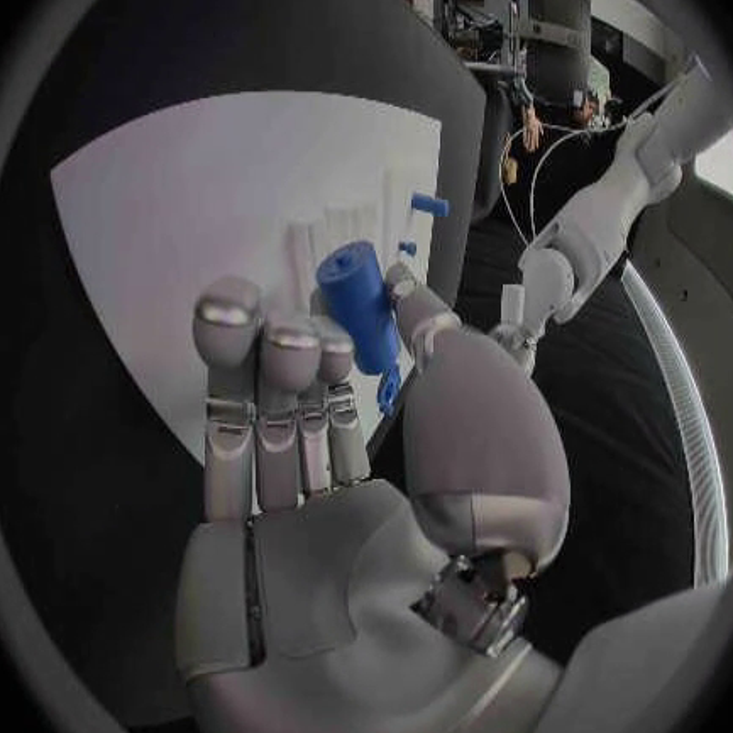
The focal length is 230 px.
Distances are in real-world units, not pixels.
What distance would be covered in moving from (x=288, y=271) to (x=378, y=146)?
0.405 feet

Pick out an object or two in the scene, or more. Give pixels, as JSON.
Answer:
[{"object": "blue cylinder", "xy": [358, 302]}]

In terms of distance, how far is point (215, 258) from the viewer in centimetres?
10.2

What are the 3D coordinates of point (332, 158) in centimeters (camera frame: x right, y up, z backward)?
(-2.5, 11.9, -13.5)

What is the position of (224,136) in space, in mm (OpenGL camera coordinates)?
(-72, 92, -77)

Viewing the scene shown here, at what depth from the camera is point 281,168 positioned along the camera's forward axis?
0.11m

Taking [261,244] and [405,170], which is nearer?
[261,244]

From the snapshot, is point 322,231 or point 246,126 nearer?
point 246,126

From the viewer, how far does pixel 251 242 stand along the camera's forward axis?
116mm

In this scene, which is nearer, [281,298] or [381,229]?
[281,298]

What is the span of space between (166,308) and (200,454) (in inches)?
3.49

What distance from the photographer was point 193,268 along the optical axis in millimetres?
94

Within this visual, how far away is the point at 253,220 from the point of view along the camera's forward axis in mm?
111

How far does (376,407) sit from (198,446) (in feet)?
0.94

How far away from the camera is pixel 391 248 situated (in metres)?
0.24

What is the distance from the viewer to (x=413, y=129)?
7.67 inches

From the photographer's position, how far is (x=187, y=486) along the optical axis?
13.3cm

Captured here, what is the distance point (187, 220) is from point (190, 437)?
0.11 m
